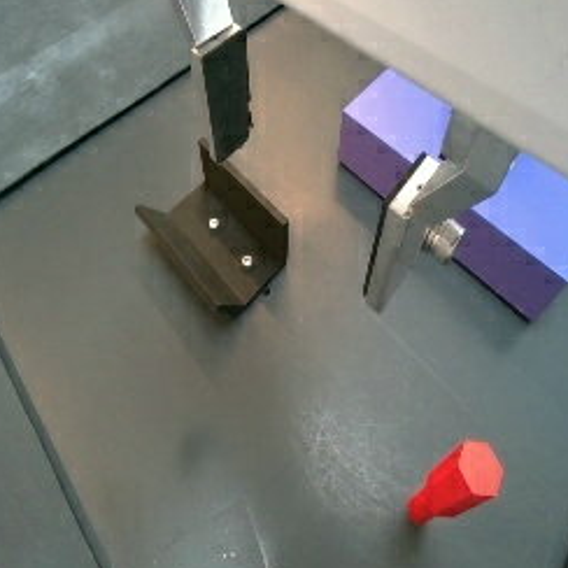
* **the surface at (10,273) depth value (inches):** 13.8
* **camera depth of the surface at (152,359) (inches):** 12.3
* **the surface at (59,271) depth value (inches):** 13.8
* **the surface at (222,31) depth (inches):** 5.5
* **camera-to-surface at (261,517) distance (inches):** 10.3
